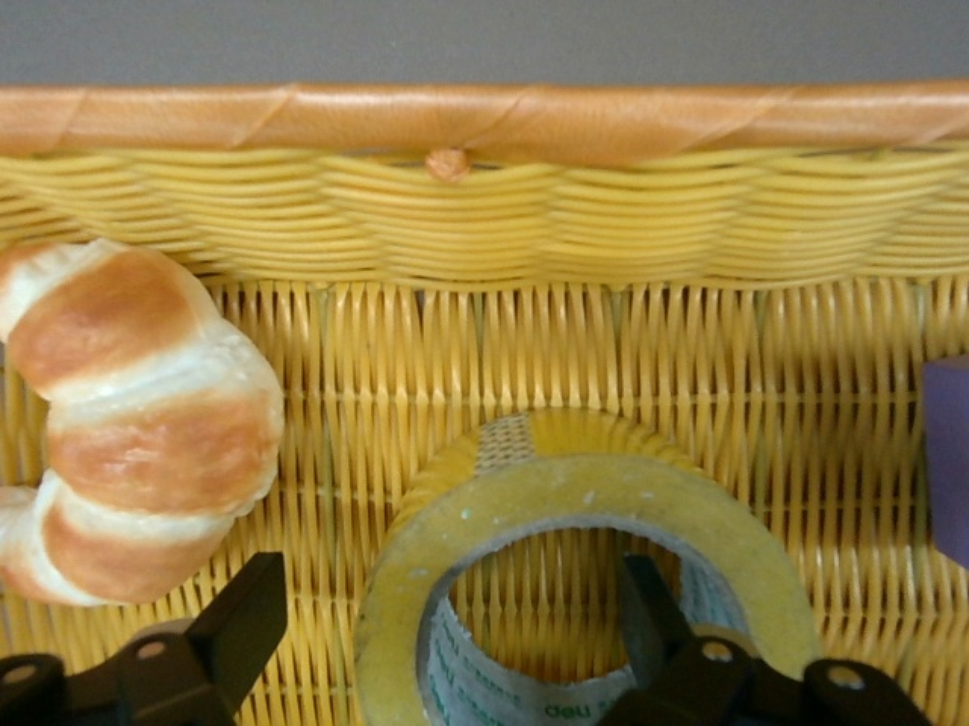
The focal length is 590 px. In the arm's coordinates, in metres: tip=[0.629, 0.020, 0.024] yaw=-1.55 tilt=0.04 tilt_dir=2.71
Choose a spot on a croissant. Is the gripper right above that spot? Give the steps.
Croissant: pixel (137, 407)
Where the gripper would land: (452, 591)
Offset right in the image ≈ -0.069 m
Offset up in the image ≈ 0.058 m
Image right, in the arm's axes = (cos(yaw), sin(yaw)) = (cos(-1.55), sin(-1.55)) = (0.021, -1.000)
Image up, in the arm's axes = (-sin(yaw), cos(yaw)) = (1.000, 0.021)
Move = offset right · image right + offset up · image up = -0.069 · (0.021, -1.000) + 0.058 · (1.000, 0.021) = (0.057, 0.070) m
Goal = tip + move = (0.629, 0.020) + (0.057, 0.070) = (0.686, 0.090) m
Distance to move = √(0.057² + 0.070²) = 0.090 m
Lined up (within 0.02 m)? 0.090 ≥ 0.02, so no
